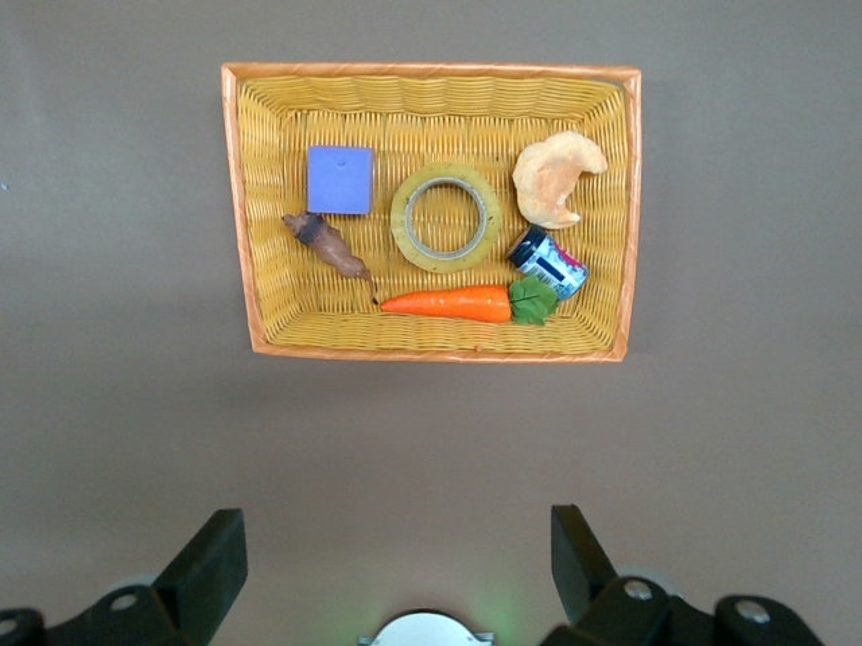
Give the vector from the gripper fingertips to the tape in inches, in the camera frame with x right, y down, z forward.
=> (-0.7, -6.4, 14.1)
